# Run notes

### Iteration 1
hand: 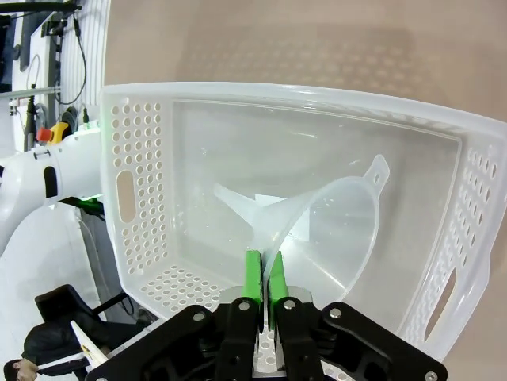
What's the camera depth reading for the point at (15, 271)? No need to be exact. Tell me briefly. Roughly 180 cm from the viewpoint.
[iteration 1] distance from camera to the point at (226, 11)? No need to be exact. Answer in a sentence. I'd estimate 21 cm.

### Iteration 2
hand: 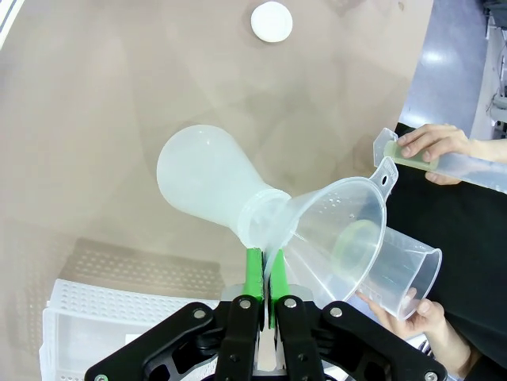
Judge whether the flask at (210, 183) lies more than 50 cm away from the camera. no
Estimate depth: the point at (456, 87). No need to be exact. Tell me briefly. Somewhere near 237 cm.
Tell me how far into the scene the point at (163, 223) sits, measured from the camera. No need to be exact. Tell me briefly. Close to 33 cm.
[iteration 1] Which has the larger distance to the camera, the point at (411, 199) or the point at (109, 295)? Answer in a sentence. The more distant is the point at (109, 295).
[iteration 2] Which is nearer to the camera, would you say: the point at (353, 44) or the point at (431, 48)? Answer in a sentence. The point at (353, 44) is closest.
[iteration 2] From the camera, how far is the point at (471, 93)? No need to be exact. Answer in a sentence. I'd say 262 cm.
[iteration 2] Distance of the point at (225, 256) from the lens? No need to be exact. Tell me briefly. Roughly 39 cm.
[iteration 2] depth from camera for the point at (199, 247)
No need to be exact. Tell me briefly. Approximately 37 cm.
